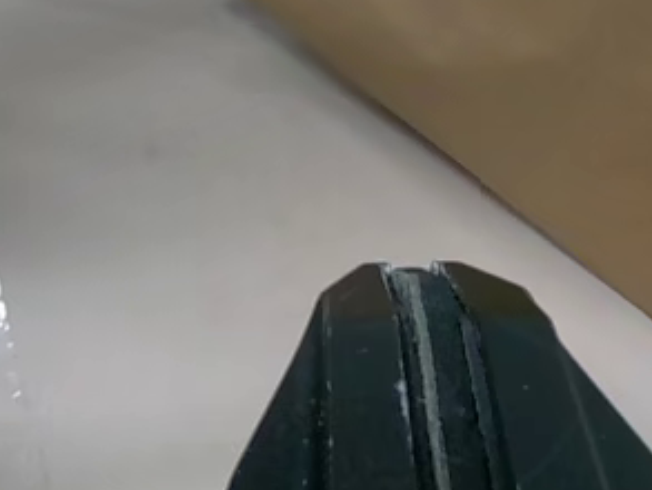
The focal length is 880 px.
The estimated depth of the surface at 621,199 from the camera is 25 centimetres.
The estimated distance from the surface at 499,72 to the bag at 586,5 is 3 centimetres.
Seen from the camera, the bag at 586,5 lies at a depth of 23 centimetres.
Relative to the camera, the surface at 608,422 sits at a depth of 7 centimetres.
